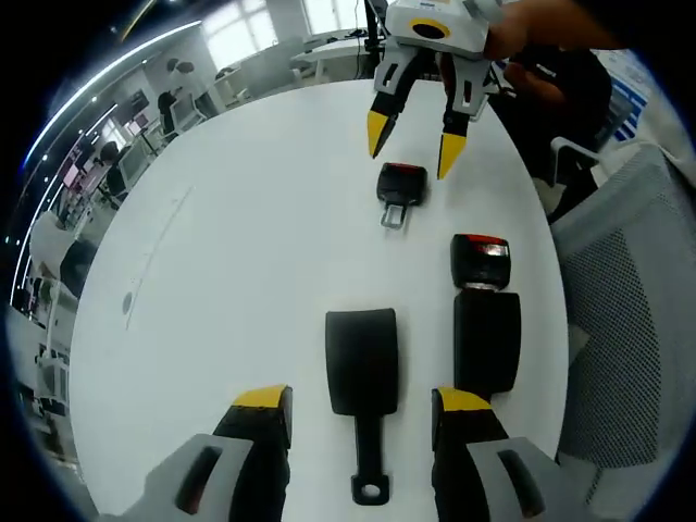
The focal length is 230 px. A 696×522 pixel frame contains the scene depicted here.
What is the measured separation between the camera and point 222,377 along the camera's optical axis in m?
0.170

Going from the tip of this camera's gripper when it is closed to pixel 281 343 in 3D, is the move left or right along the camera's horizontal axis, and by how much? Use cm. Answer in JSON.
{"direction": "left", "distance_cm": 6.5}

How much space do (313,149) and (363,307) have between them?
0.241 meters

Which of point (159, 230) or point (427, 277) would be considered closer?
point (427, 277)

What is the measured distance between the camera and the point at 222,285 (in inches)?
8.33

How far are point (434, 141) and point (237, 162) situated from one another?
307 millimetres

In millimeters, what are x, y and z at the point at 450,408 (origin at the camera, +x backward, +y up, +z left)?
(-78, -54, -39)

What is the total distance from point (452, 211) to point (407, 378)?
0.545 ft

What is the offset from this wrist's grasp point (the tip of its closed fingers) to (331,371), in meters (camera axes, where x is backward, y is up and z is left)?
(-0.024, -0.002, 0.019)

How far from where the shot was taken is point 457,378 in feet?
0.447

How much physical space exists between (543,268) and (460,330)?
131 mm

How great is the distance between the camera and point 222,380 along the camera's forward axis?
0.555 feet

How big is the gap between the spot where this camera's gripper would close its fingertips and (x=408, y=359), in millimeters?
59

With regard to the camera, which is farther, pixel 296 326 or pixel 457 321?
pixel 296 326

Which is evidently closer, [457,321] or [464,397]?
[464,397]

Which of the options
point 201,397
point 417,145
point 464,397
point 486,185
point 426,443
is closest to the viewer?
point 464,397

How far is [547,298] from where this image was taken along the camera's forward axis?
16.3 cm

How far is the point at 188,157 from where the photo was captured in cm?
37.9

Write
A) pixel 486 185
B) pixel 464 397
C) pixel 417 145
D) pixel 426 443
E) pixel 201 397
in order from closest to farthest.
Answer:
pixel 464 397, pixel 426 443, pixel 201 397, pixel 486 185, pixel 417 145

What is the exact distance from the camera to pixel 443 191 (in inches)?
8.97

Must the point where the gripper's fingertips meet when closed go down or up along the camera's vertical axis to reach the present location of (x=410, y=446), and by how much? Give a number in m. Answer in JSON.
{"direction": "down", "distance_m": 0.065}

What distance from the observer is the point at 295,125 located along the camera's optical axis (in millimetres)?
337

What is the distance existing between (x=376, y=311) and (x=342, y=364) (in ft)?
0.136

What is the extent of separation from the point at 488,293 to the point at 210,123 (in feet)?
2.518

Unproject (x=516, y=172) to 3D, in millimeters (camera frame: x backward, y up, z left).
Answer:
(-233, 142, -217)

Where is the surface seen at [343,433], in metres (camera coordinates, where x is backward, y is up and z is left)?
(-0.144, -0.117, 0.009)

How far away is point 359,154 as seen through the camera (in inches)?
10.62
